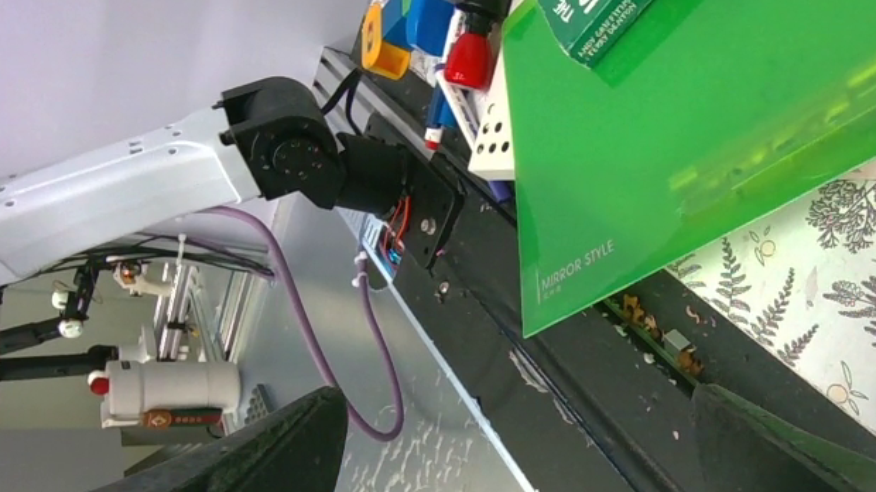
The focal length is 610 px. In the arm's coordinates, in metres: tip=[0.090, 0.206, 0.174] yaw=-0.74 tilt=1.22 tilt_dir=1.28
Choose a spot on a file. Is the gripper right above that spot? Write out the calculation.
File: pixel (708, 133)
Spot straight below the gripper: (836, 398)
Offset right in the picture ≈ -0.038 m
Offset up in the picture ≈ 0.125 m
Picture right, in the arm's axes = (cos(yaw), sin(yaw)) = (cos(-0.74), sin(-0.74)) = (0.738, -0.674)
Picture up, in the arm's axes = (-sin(yaw), cos(yaw)) = (0.674, 0.738)
Move = offset right * picture right + offset up * picture up = -0.038 * (0.738, -0.674) + 0.125 * (0.674, 0.738) = (0.056, 0.118) m
Target = tip + move = (0.090, 0.206) + (0.056, 0.118) = (0.146, 0.324) m
Length of the move = sqrt(0.056^2 + 0.118^2) = 0.131 m
Lined up (within 0.02 m)? 0.131 >= 0.02, so no
